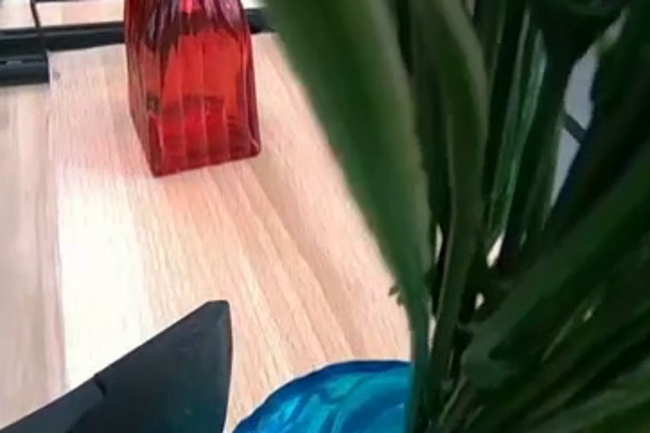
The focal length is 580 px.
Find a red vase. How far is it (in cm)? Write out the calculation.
Pixel: (184, 18)
Opposite edges: (127, 39), (247, 28)
Apparent size = √((247 - 127)² + (39 - 28)²) = 121 px
Physical size ≈ 4.8 cm
Depth = focal length · physical size / apparent size = 580 · 4.8 / 121 = 23.0 cm
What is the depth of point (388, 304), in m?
0.221
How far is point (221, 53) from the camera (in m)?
0.236
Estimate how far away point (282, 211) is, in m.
0.250
